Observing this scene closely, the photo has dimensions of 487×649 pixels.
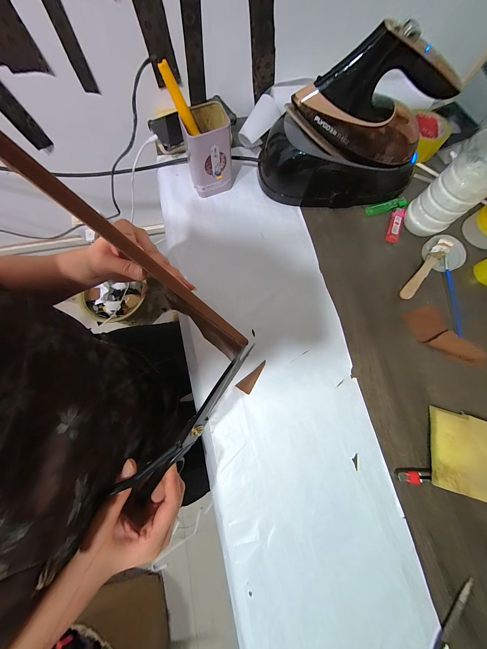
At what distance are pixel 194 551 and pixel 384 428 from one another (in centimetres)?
98.0

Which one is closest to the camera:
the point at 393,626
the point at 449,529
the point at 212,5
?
the point at 393,626

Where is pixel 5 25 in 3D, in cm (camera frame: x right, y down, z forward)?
(-36.3, -45.5, 33.3)

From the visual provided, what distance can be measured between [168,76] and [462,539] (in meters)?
0.755

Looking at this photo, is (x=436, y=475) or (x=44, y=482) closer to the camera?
(x=44, y=482)

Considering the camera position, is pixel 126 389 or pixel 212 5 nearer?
pixel 126 389

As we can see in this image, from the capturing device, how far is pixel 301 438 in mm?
325

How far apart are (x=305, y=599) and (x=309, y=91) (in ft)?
2.269

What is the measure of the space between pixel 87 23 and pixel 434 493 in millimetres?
890

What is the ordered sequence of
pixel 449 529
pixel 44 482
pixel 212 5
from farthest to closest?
1. pixel 212 5
2. pixel 449 529
3. pixel 44 482

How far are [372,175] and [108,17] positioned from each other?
49.8cm

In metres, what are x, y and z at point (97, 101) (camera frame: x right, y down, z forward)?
(-0.285, -0.434, 0.426)

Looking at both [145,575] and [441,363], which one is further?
[145,575]

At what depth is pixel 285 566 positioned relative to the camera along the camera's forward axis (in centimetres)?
28.8

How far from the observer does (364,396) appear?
1.146ft

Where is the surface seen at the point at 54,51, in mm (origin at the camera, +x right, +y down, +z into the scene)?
(-316, -455, 365)

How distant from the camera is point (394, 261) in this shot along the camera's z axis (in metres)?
0.415

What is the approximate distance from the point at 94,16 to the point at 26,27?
10.7cm

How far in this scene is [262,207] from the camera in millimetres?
433

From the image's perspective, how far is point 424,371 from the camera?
1.170 feet

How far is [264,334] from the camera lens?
370 millimetres

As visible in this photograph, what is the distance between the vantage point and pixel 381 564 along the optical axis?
0.948ft

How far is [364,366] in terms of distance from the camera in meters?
0.361
